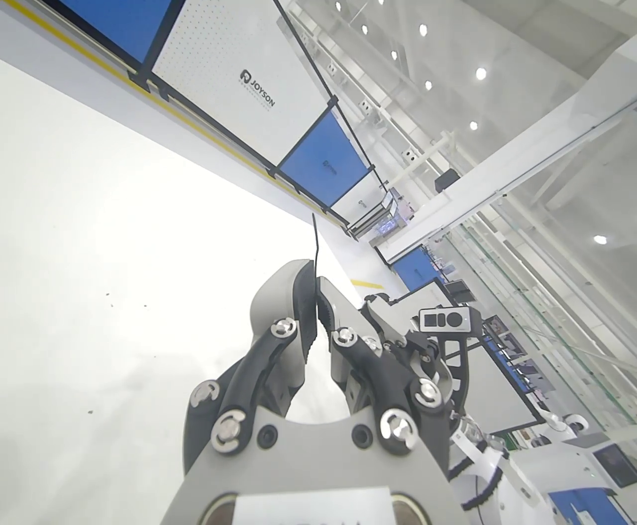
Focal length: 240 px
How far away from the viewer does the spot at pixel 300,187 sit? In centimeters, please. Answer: 290.5 cm or so.
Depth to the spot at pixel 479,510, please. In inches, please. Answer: 7.9 in or so.
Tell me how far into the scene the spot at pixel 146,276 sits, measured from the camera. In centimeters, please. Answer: Approximately 22.7 cm.
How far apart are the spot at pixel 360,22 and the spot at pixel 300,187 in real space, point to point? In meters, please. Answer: 3.940 m or so.
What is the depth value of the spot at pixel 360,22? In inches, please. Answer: About 160.4 in.
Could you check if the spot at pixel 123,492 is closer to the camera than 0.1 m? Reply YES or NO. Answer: NO
